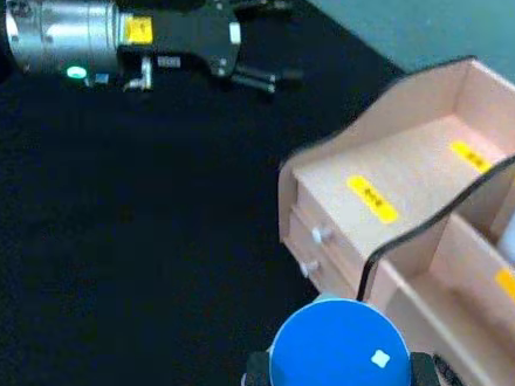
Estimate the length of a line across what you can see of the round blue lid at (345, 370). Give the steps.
True size ≈ 4.6 cm
Opposite edges: (270, 370), (409, 370)
Apparent size = 409 − 270 = 139 px
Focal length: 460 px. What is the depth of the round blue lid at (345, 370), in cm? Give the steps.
Distance from the camera = focal length × true size / apparent size = 460 × 4.6 / 139 = 15.2 cm
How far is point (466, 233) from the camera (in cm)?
29.8
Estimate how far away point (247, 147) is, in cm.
49.9
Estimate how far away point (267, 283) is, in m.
0.383
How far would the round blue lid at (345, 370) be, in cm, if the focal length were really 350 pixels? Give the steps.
Distance from the camera = focal length × true size / apparent size = 350 × 4.6 / 139 = 11.6 cm
